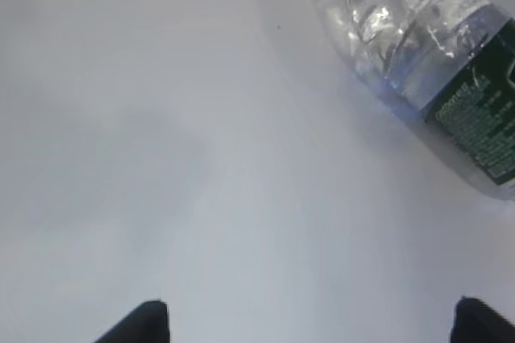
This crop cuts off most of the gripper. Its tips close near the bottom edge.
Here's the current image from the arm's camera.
Is the bottle at (420, 32) positioned to the left or right of the gripper in this frame? right
Up or down in my own frame, to aim at the bottle at (420, 32)? up
Depth of the bottle at (420, 32) from the viewer? 9.6in
